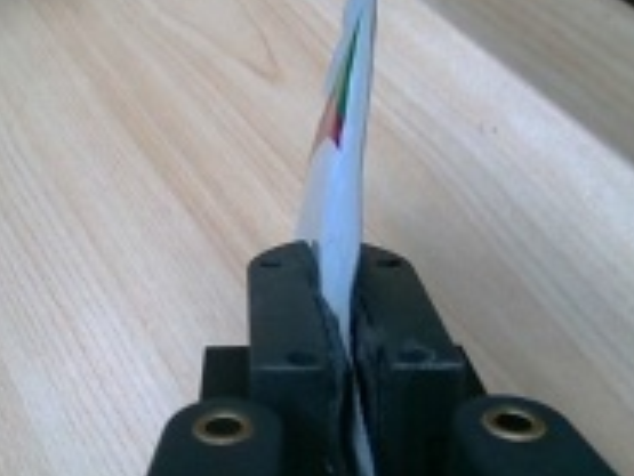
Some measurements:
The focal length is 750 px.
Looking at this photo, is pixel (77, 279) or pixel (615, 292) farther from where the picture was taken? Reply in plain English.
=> Out of pixel (77, 279) and pixel (615, 292), the one further from the camera is pixel (77, 279).
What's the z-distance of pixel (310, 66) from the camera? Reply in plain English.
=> The estimated depth of pixel (310, 66) from the camera is 20.7 cm.
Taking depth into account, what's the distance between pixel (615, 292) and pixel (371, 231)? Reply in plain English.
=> The segment joining pixel (615, 292) and pixel (371, 231) has a length of 5.4 cm.
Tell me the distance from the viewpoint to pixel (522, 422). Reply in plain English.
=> The distance between the camera and pixel (522, 422) comes out to 7.2 cm.
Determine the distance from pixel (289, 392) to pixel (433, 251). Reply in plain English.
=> Pixel (289, 392) and pixel (433, 251) sit about 10.2 cm from each other.
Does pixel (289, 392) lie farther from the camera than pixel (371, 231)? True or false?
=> false
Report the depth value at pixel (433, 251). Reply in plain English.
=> Pixel (433, 251) appears at a camera distance of 17.2 cm.
